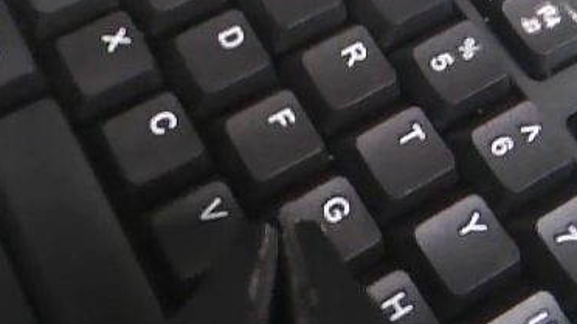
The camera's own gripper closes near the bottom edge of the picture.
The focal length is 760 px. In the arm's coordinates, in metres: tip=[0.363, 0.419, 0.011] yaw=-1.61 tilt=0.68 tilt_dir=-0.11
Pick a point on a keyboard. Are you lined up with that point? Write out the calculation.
Keyboard: pixel (134, 11)
Spot straight below the gripper: (275, 319)
Gap right in the image ≈ -0.027 m
Gap up in the image ≈ 0.057 m
Image right, in the arm's axes = (cos(yaw), sin(yaw)) = (cos(-1.61), sin(-1.61)) = (-0.039, -0.999)
Image up, in the arm's axes = (-sin(yaw), cos(yaw)) = (0.999, -0.039)
Move = gap right × image right + gap up × image up = -0.027 × (-0.039, -0.999) + 0.057 × (0.999, -0.039) = (0.058, 0.025) m
Goal = tip + move = (0.363, 0.419) + (0.058, 0.025) = (0.421, 0.444) m
Distance to move = √(0.058² + 0.025²) = 0.063 m
Lined up (within 0.02 m)? 0.063 ≥ 0.02, so no
